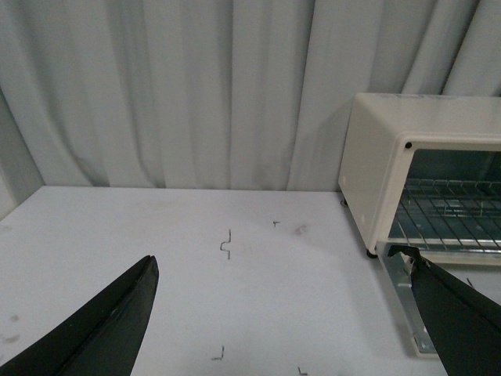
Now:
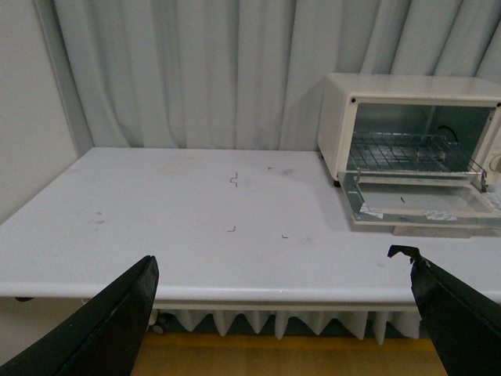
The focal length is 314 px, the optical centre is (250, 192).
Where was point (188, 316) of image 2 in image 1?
hidden
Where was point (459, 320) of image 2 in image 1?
on the gripper
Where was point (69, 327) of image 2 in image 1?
on the gripper
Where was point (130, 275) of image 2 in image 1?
on the gripper
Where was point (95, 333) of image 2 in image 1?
on the gripper
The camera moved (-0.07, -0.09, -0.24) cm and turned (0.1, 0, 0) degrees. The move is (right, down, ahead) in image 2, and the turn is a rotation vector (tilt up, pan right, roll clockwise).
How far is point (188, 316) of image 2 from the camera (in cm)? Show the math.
Same point in image 1: hidden, so can't triangulate
Estimated depth ~ 86.7 cm
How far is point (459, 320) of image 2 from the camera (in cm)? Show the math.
Same point in image 1: it moves with the camera, so can't triangulate
Estimated depth ~ 8.0 cm
